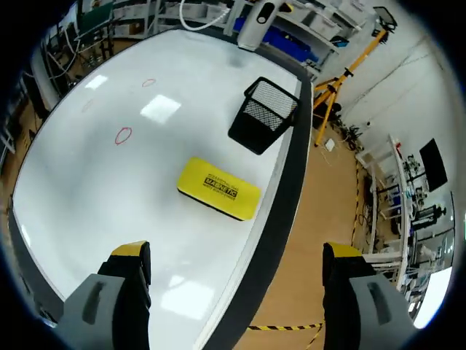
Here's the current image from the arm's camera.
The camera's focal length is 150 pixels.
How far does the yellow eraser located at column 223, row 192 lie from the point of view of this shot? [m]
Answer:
~0.199 m.
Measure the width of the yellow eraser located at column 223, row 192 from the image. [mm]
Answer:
~50 mm.
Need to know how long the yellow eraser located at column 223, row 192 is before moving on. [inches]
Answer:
~4.3 in.
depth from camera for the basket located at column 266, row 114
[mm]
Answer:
~187 mm.
